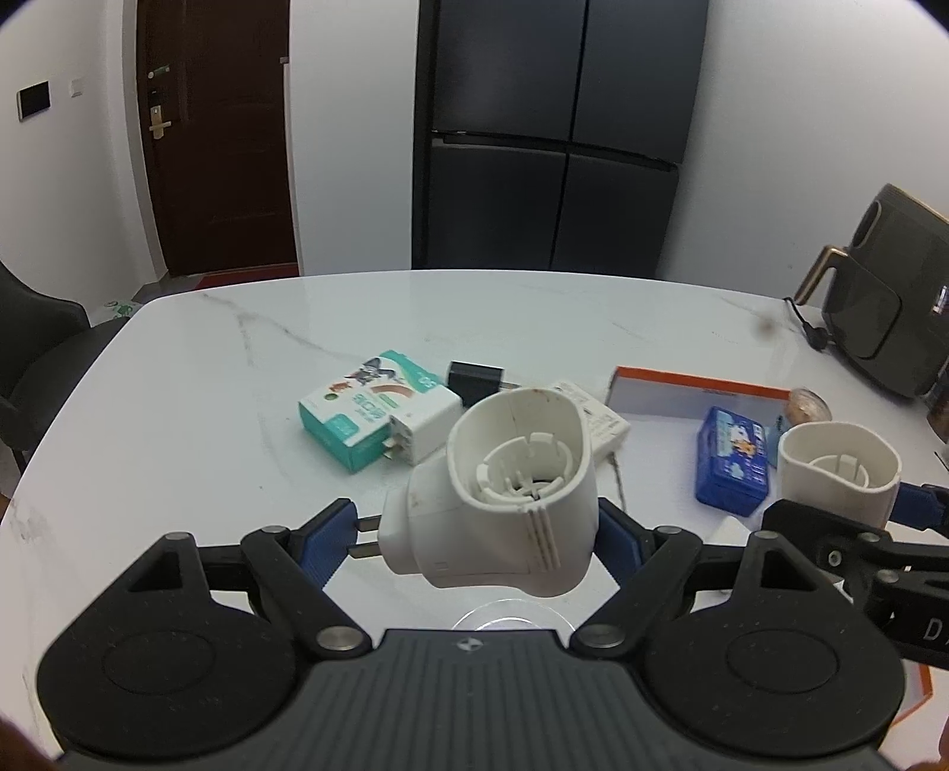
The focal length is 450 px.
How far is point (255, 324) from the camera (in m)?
0.44
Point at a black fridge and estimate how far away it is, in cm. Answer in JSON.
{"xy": [555, 111], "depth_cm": 101.8}
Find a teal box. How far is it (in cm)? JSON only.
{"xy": [347, 413], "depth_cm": 31.0}
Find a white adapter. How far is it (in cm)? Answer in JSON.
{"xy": [502, 509], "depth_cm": 9.6}
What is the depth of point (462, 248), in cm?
127.6
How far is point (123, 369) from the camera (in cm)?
37.4
